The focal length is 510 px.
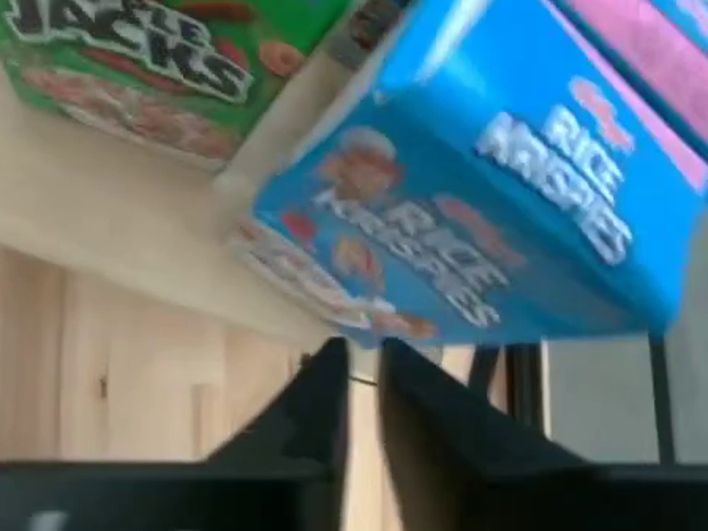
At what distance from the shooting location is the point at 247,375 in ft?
1.10

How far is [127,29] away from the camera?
0.11 metres

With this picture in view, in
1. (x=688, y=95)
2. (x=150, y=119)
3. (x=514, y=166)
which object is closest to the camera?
(x=514, y=166)

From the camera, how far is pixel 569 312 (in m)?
0.11

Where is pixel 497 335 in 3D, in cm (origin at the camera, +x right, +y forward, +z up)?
(3.7, 13.8, -1.9)

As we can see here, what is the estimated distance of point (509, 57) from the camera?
0.09m

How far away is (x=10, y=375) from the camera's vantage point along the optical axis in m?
0.28

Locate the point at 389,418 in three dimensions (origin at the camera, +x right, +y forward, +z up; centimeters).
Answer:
(0.6, 9.4, -2.8)

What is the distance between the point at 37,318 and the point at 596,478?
1.049ft

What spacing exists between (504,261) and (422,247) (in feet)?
0.06

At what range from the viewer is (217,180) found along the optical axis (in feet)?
0.64

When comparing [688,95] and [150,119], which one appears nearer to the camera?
[688,95]

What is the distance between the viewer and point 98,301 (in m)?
0.30

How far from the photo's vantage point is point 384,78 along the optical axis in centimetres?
8.3

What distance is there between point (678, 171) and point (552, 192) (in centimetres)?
3.1

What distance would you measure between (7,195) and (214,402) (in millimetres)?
199

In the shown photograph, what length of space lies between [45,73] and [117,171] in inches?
1.66

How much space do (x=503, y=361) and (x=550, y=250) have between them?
13.77 inches

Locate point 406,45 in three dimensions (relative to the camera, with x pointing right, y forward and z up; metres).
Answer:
(0.008, 0.085, 0.036)

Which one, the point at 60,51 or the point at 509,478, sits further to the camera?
the point at 60,51

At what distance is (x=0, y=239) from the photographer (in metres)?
0.16

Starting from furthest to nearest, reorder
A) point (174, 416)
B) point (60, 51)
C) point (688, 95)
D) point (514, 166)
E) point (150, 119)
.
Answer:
1. point (174, 416)
2. point (150, 119)
3. point (60, 51)
4. point (688, 95)
5. point (514, 166)

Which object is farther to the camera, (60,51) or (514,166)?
(60,51)
